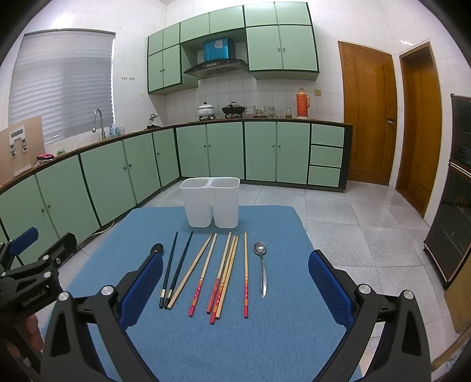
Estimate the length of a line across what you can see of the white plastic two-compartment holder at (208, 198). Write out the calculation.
Real span ≈ 14.3 cm
Opposite edges: (183, 202), (238, 202)
Span in the image = 238 − 183 = 55 px
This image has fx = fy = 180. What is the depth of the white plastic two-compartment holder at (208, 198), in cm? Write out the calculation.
Distance from the camera = focal length × real span / span in the image = 180 × 14.3 / 55 = 46.8 cm
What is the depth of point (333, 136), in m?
1.62
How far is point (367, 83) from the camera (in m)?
1.54
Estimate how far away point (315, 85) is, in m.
1.85
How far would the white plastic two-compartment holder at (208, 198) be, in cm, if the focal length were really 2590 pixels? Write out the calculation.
Distance from the camera = focal length × real span / span in the image = 2590 × 14.3 / 55 = 673.4 cm
